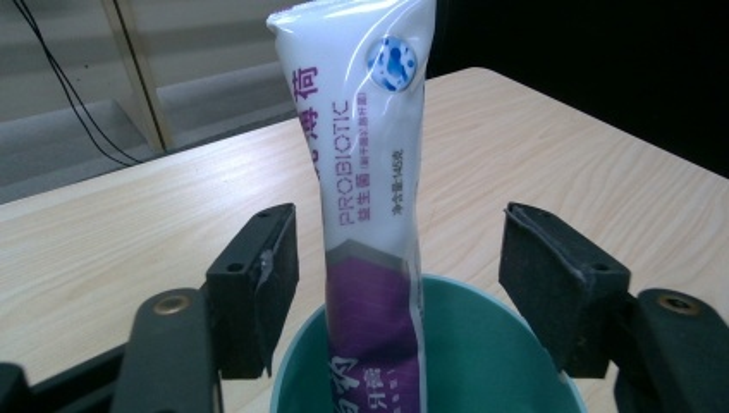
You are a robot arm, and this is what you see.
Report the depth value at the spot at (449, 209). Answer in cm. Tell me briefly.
Seen from the camera, the spot at (449, 209) lies at a depth of 31.2cm.

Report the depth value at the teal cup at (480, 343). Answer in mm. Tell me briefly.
The teal cup at (480, 343) is at a depth of 137mm.

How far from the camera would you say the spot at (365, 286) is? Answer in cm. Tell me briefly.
The camera sees the spot at (365, 286) at a depth of 7.9cm.

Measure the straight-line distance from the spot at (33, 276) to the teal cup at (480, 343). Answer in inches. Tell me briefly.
Between the spot at (33, 276) and the teal cup at (480, 343), the distance is 10.5in.

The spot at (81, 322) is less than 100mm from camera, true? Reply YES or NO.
NO.

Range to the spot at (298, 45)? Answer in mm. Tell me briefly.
The spot at (298, 45) appears at a camera distance of 68mm.

